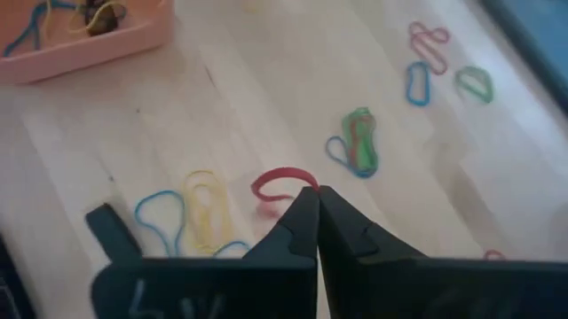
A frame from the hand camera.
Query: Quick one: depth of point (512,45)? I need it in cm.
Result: 47.8 cm.
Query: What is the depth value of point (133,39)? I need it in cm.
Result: 28.9 cm.
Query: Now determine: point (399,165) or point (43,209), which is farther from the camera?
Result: Point (399,165).
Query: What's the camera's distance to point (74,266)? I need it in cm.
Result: 25.4 cm.
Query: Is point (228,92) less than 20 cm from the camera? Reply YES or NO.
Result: NO.
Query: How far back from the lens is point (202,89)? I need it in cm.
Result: 32.8 cm.
